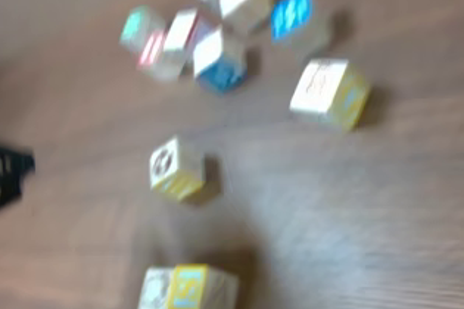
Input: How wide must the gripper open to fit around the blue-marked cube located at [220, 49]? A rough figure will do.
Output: Probably around 5 cm.
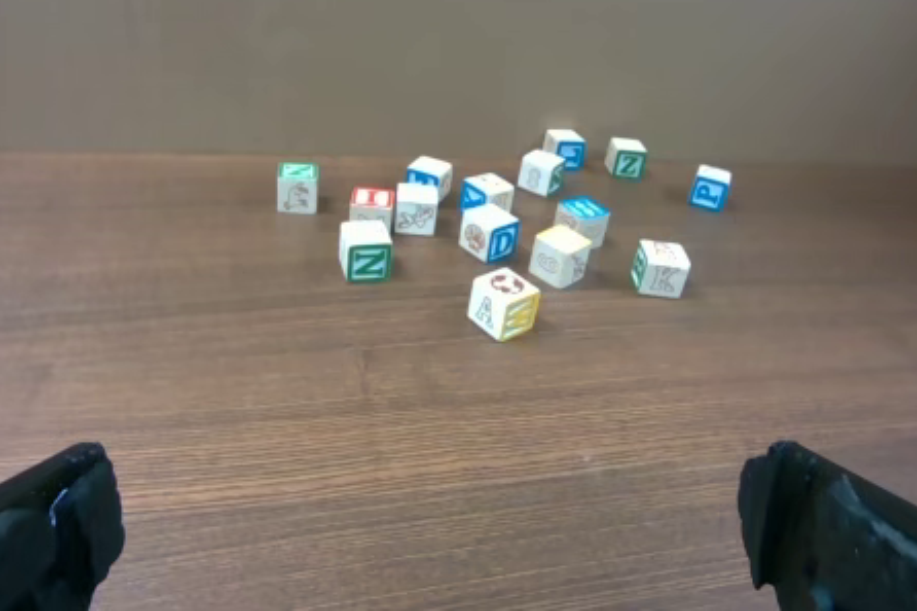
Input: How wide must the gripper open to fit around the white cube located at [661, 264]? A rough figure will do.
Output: Probably around 4 cm.
